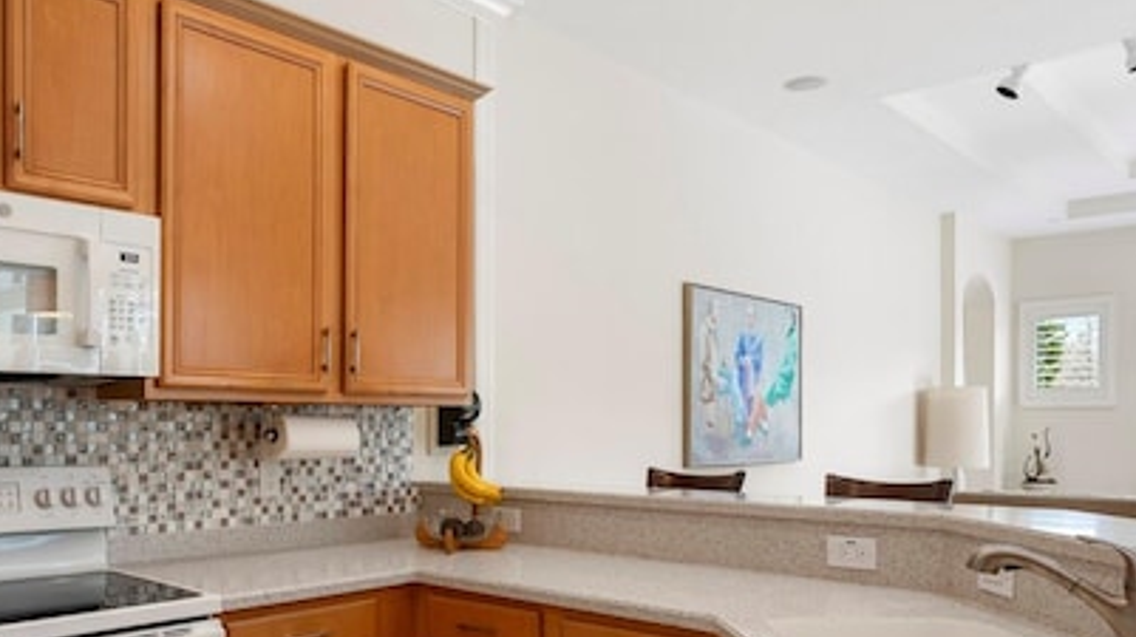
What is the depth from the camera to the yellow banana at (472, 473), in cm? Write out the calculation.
Opposite edges: (461, 445), (493, 507)
Real size across the view: about 21.7 cm
Apparent size = sqrt((493 - 461)^2 + (507 - 445)^2) = 70 px
Focal length: about 960 px
Depth = focal length * real size / apparent size = 960 * 21.7 / 70 = 297.6 cm
